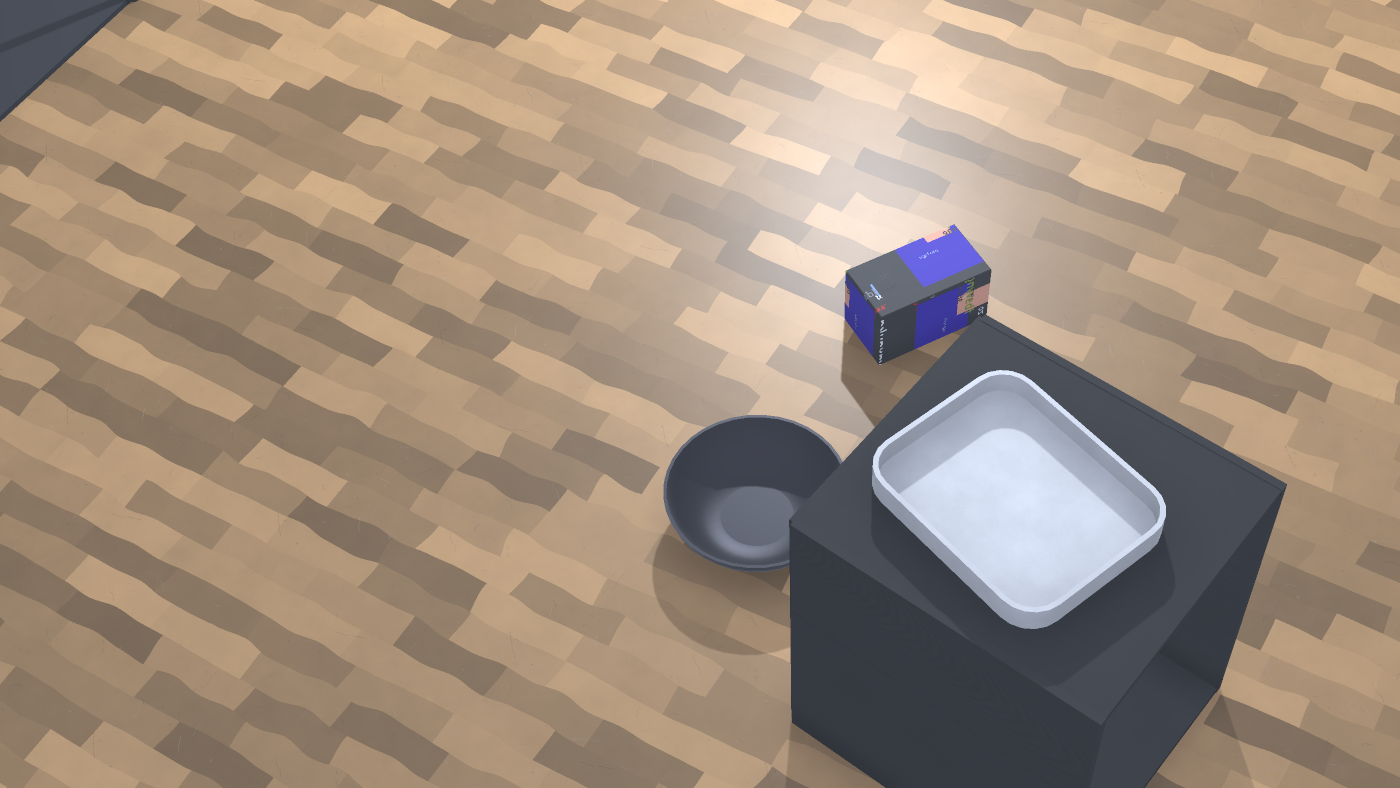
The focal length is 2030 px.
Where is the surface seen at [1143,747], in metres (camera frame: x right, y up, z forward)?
(0.375, -0.299, 1.714)

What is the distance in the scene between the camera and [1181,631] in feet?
5.651

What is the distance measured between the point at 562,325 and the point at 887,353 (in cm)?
32.6

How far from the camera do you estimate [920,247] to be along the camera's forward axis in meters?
1.976

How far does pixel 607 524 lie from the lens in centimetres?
188.3

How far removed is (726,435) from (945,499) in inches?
16.60

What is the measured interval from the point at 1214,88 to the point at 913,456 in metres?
0.857

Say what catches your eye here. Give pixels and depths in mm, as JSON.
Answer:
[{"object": "tray", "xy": [1018, 498], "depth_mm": 1509}, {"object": "box", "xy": [916, 294], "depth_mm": 1940}]

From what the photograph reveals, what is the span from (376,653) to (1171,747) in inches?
27.43

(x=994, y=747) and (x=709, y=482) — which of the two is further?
(x=709, y=482)

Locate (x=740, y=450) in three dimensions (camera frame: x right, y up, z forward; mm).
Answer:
(38, -53, 1906)

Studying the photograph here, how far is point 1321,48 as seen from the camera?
222.6 cm

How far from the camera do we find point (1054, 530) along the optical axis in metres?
1.490

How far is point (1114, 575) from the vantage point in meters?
1.464

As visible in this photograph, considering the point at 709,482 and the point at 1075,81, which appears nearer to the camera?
the point at 709,482

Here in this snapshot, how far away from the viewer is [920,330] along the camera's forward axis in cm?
197.3

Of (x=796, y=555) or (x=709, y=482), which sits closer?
(x=796, y=555)

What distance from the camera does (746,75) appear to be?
223.7 centimetres
